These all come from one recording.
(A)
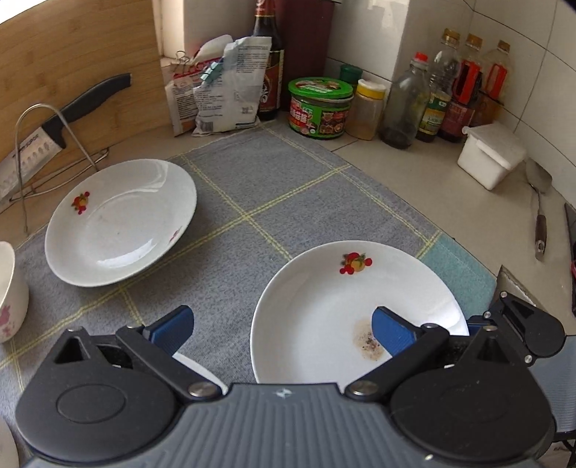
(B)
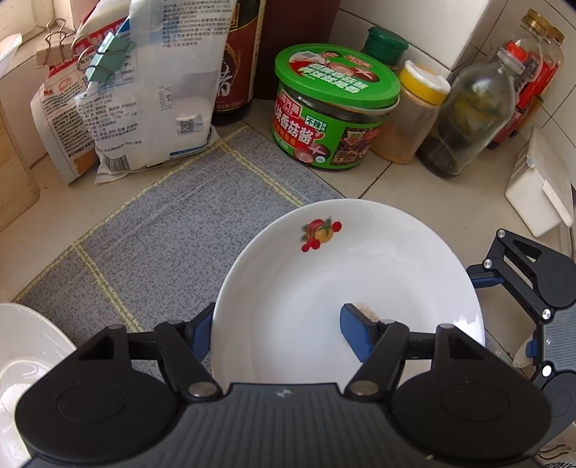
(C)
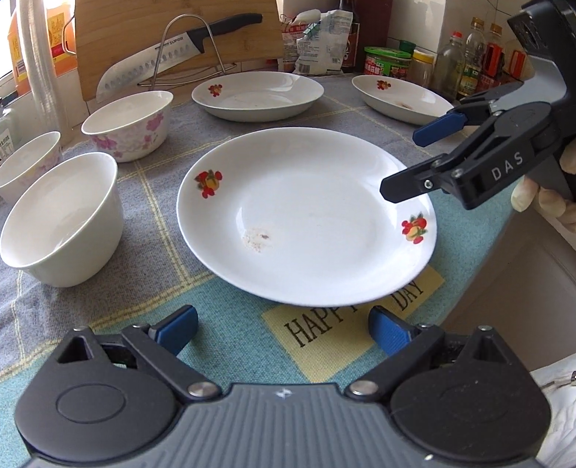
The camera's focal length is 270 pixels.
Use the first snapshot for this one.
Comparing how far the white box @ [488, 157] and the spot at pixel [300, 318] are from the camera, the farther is the white box @ [488, 157].
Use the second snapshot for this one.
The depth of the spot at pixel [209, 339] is 118 mm.
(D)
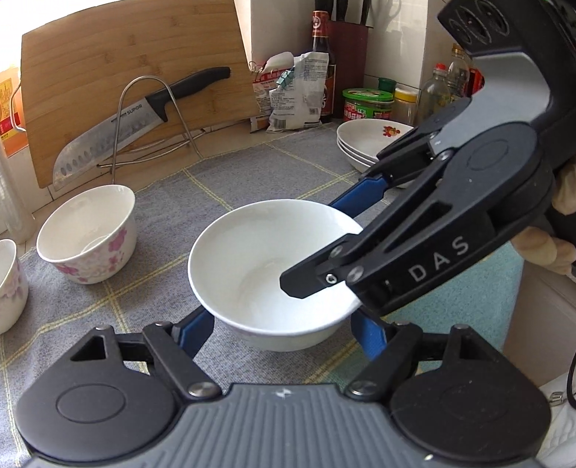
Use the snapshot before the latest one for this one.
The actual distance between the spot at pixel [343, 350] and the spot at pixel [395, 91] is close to 476 mm.
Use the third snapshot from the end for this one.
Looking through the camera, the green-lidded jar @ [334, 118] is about 185 mm away.
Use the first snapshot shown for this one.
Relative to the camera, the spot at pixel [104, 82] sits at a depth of 238 mm.
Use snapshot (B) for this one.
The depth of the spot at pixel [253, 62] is 200 mm.
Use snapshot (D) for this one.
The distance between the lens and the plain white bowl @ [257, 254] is 189 mm.
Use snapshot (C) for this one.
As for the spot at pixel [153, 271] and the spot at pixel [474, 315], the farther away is the spot at pixel [474, 315].
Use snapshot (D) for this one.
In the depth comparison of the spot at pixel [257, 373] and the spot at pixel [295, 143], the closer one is the spot at pixel [257, 373].
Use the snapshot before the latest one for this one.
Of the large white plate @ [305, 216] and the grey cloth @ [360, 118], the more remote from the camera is the grey cloth.
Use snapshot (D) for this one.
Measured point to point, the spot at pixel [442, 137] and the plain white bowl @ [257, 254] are 137 mm apart.
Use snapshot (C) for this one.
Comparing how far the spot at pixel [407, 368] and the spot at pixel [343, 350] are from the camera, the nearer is the spot at pixel [407, 368].
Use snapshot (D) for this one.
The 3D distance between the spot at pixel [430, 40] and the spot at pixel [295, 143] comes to 395 mm.
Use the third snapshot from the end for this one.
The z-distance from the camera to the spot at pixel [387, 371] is 66 mm.
